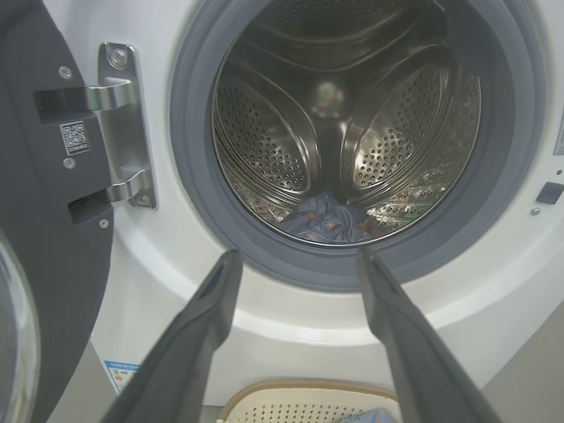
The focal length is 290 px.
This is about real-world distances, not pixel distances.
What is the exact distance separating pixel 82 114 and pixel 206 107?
80mm

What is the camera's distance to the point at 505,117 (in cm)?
22.4

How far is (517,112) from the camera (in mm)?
210

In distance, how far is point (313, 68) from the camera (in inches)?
18.15

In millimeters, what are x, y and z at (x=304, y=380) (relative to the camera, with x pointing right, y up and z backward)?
(31, -230, -393)

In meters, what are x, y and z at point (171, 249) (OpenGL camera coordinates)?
(-0.112, -0.039, -0.305)

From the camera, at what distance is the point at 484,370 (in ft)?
1.26

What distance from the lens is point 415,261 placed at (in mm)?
308

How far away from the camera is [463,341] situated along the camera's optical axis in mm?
349

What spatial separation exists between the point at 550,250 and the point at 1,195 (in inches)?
17.43

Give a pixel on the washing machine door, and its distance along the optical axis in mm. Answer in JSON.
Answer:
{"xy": [19, 235], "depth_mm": 170}

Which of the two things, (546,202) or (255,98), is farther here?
(255,98)

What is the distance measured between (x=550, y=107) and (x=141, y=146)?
335 millimetres

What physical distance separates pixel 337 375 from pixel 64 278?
0.34m

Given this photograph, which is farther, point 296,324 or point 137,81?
point 296,324

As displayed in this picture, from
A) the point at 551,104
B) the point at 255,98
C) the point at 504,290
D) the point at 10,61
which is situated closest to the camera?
the point at 10,61

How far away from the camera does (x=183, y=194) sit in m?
0.27

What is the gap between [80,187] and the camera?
200 mm
